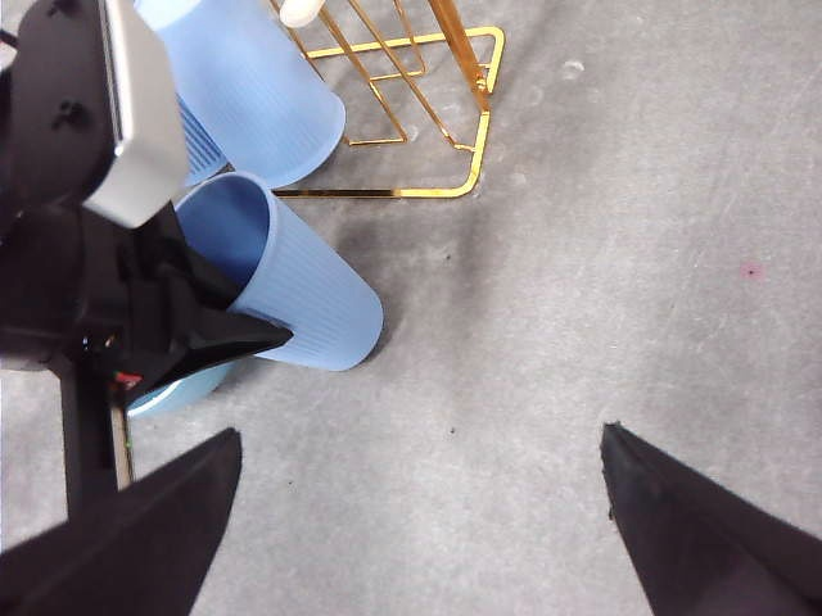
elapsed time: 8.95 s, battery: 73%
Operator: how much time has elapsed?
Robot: 8.95 s
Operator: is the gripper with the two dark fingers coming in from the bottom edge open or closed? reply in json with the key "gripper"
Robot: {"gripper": "open"}
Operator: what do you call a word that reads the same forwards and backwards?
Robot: it's called a palindrome.
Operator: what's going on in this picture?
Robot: a black and silver robot gripper is at a tilted blue cup on a grey surface, next to a gold wire rack and more blue cups, with another gripper's dark fingers at the bottom.
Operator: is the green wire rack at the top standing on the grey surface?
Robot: there's a wire rack on the grey surface, but it's gold, not green.
Operator: How far are the fingers' ends from the cup @ (x=310, y=289)? Use inches. No need to be exact.
Robot: 6
